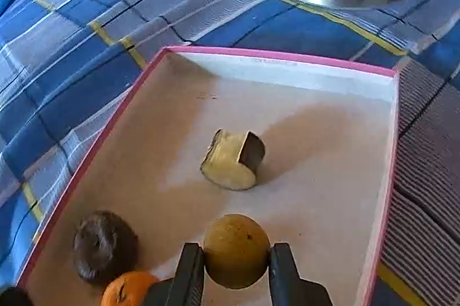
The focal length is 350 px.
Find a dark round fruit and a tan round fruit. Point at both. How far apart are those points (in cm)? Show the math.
Dark round fruit: at (104, 238), depth ~ 19.0 cm
Tan round fruit: at (237, 246), depth ~ 11.6 cm
Gap in the image plane ~ 7.8 cm
Depth gap = 19.0 - 11.6 = 7.4 cm
Distance = sqrt(gap in the image plane**2 + depth gap**2) = sqrt(7.8**2 + 7.4**2) = 10.8 cm
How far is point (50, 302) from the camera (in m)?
0.197
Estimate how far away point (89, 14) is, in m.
0.433
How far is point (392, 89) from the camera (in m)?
0.211
